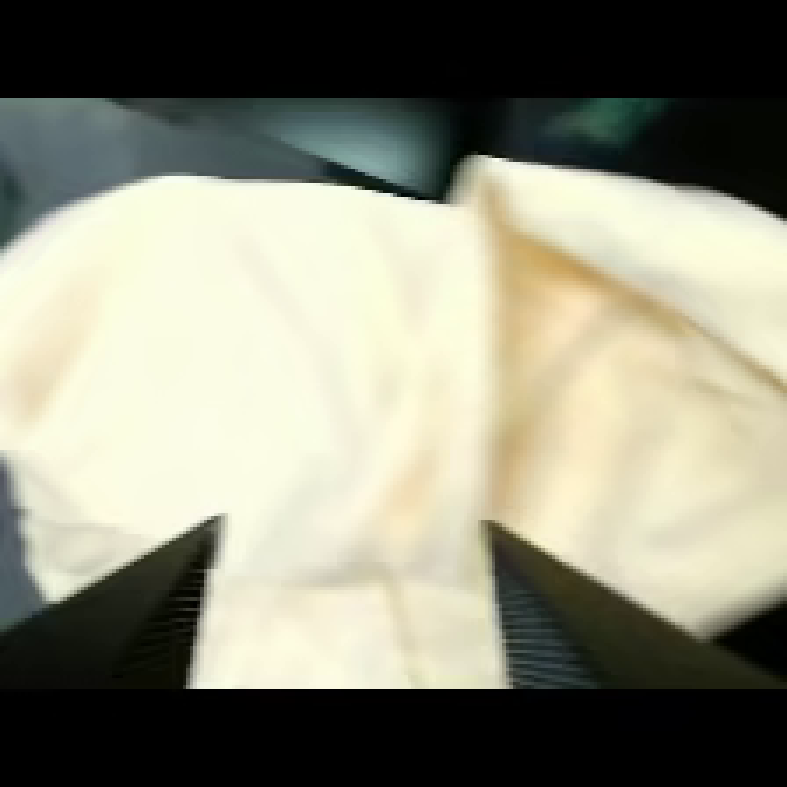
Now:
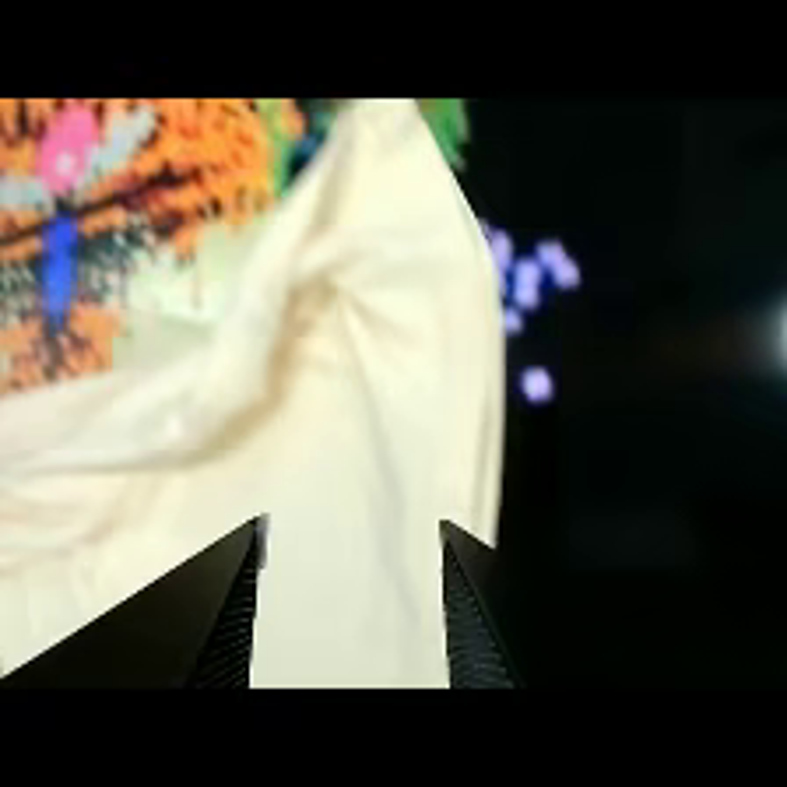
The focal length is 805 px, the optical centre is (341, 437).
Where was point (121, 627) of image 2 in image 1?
on the gripper
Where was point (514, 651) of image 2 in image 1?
on the gripper
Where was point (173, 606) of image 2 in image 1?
on the gripper
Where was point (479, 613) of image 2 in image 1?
on the gripper
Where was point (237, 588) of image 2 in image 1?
on the gripper
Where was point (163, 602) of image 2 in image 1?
on the gripper
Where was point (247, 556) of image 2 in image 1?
on the gripper
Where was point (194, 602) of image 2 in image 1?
on the gripper
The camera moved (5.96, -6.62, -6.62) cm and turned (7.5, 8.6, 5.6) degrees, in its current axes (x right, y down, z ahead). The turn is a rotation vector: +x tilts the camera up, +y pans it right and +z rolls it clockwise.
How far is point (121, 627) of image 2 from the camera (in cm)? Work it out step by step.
In image 1: it moves with the camera, so can't triangulate
Estimated depth ≈ 11.5 cm
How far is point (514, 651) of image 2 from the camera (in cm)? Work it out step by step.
In image 1: it moves with the camera, so can't triangulate
Estimated depth ≈ 11.6 cm
